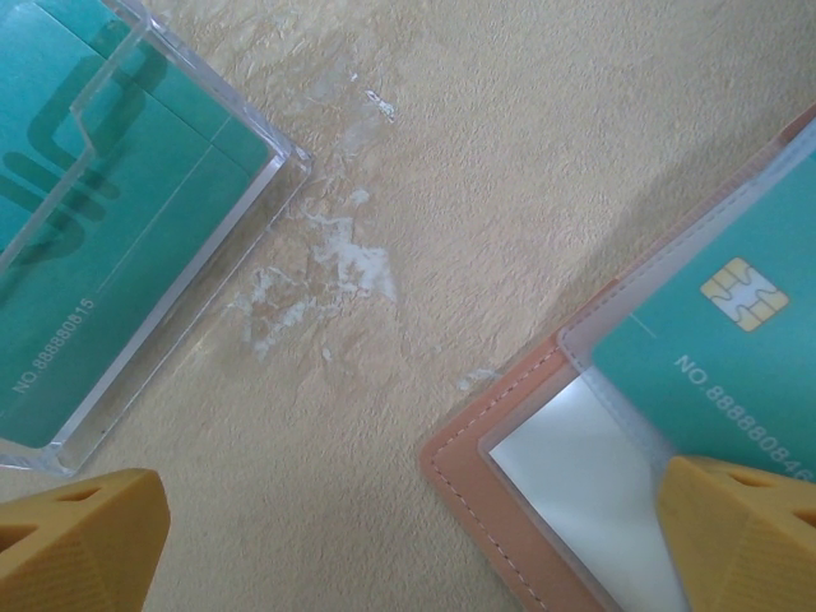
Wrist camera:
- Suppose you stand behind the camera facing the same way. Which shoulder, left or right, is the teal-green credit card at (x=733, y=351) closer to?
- right
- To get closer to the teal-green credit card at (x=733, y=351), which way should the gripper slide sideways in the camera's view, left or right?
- right
